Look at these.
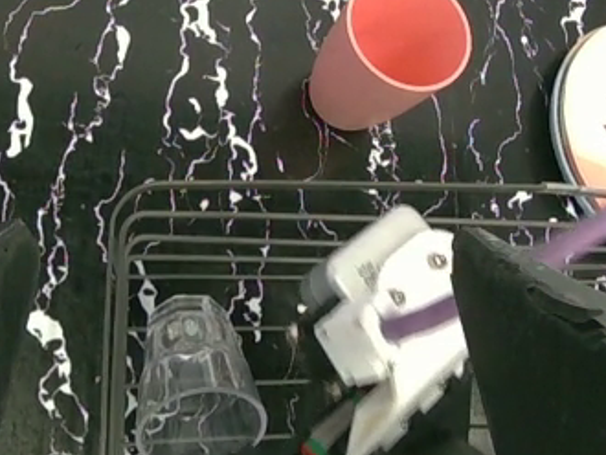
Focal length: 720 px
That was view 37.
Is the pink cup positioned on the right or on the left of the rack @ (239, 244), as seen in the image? Right
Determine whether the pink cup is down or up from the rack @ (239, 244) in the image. Up
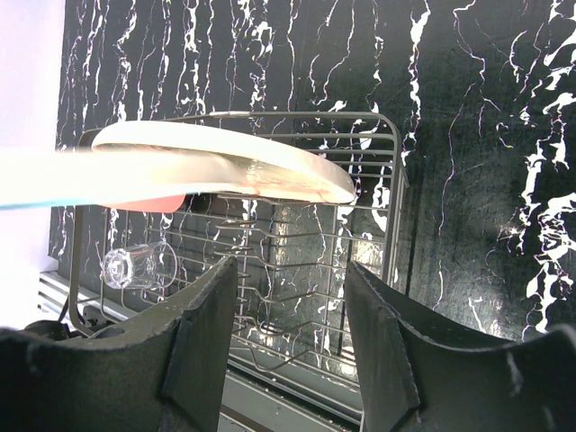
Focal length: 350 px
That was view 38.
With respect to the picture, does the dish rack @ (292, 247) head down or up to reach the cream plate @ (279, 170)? Up
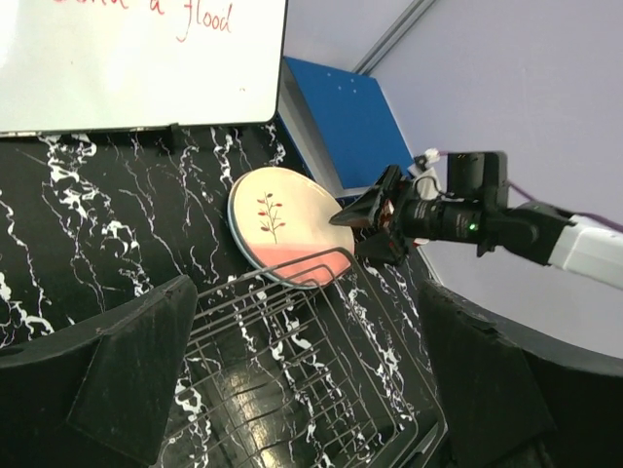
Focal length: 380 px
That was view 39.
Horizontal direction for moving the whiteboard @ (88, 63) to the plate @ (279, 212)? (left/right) Right
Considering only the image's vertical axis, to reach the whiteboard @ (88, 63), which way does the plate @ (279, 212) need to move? Up
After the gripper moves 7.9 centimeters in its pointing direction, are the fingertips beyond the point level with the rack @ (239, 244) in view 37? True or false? False
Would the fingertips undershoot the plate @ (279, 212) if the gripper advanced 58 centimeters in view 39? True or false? False
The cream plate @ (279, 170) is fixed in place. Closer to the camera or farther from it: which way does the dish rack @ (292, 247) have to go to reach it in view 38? Closer
